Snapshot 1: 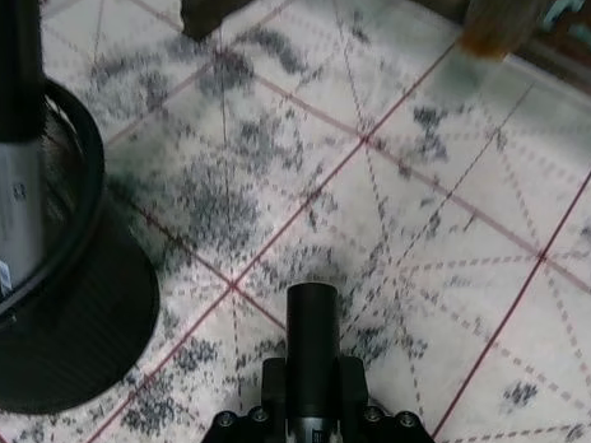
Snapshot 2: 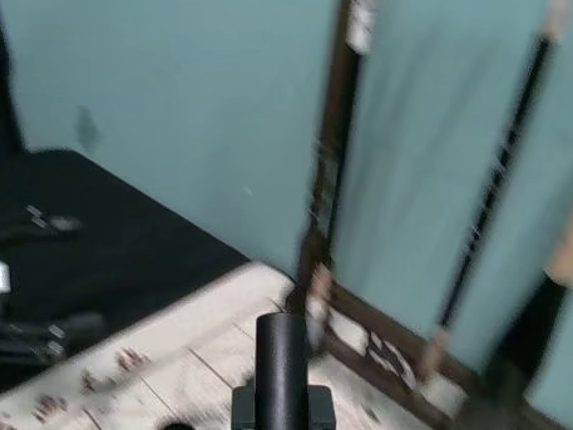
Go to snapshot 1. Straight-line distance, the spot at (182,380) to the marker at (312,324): 6.5 cm.
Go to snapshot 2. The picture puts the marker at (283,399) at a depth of 15.5 cm.
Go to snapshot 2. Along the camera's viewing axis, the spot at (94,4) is 60.0 cm out.
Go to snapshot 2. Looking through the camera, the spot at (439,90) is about 35.8 cm away.
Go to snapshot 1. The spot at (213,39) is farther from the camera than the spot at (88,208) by 16.3 cm.
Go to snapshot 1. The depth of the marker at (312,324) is 16.5 cm.
